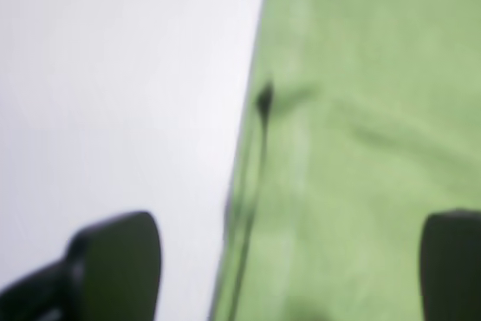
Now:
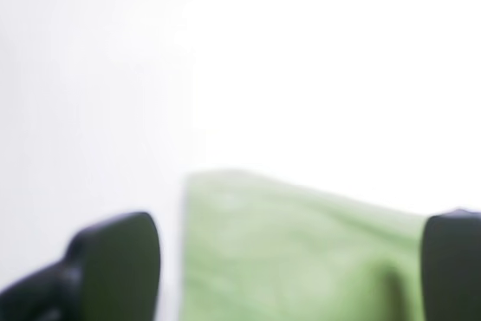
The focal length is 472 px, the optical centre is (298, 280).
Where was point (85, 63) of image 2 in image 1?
[54, 110]
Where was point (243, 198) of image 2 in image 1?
[173, 233]
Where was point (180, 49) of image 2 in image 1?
[135, 112]
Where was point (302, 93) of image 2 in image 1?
[228, 159]
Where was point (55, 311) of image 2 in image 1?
on the gripper
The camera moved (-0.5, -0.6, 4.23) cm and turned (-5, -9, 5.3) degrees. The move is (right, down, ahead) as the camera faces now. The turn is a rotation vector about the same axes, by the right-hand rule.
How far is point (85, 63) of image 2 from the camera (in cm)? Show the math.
Match in image 1: (54, 110)
Lens distortion: small
Corrected for the turn = (54, 110) rotated by (5, 9, -5.3) degrees = (120, 95)
Disparity in x = 120 - 85 = 35 px
Pixels from centre = 120 - 298 = -178 px
Depth = (focal length * move right - pixels from centre * move ahead) / disparity = (472 * (-0.5) - (-178) * 4.23) / 35 = (-236 - (-752.94)) / 35 = 516.94 / 35 = 14.8 cm
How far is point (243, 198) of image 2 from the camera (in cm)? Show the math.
Match in image 1: (173, 233)
Lens distortion: small
Corrected for the turn = (173, 233) rotated by (5, 9, -5.3) degrees = (243, 201)
Disparity in y = 201 - 198 = 3 px, too small to triangulate
Estimated depth ≈ 14.9 cm
